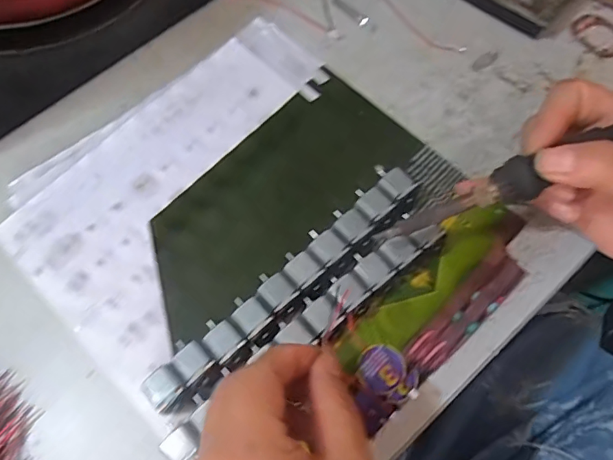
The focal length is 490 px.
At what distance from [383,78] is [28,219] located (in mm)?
256

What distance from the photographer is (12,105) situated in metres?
0.33

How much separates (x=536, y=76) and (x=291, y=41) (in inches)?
6.99

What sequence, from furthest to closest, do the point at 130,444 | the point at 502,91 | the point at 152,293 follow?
the point at 502,91, the point at 152,293, the point at 130,444

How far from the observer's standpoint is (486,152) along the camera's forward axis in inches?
12.79

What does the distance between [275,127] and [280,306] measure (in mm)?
126

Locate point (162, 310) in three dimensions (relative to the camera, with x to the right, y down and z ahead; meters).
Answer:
(-0.085, 0.048, 0.290)

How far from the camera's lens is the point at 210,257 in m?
0.30

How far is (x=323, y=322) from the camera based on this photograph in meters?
0.27

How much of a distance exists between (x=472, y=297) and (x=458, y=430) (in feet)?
0.62

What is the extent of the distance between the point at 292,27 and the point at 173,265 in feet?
0.66

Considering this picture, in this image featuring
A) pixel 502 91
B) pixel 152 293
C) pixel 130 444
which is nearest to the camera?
pixel 130 444

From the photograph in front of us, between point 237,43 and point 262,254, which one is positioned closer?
point 262,254

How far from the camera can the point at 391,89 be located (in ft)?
1.13

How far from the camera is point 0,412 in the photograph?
0.27m

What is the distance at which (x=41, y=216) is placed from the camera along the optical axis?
0.31m

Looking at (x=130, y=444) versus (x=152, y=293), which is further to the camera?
(x=152, y=293)

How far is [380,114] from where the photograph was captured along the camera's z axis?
34.0cm

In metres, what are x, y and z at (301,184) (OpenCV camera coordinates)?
(-0.003, -0.029, 0.314)

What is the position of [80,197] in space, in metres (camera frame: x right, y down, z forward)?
(-0.146, -0.021, 0.316)

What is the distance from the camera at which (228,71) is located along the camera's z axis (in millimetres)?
348

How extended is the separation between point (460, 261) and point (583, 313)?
24.5cm

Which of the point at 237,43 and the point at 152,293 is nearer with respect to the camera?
the point at 152,293
